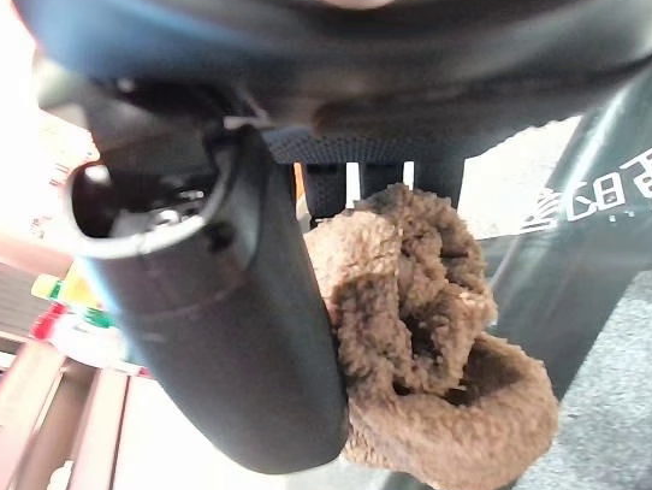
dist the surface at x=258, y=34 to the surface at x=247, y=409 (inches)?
Just about 2.5 inches.
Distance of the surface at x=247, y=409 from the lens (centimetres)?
It's about 7.0 centimetres away.
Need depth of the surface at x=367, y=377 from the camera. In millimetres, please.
Looks like 71 millimetres.
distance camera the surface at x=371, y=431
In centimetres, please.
It's about 7.3 centimetres away.
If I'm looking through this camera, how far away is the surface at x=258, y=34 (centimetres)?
Around 4.9 centimetres.
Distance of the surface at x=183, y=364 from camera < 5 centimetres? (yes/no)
No
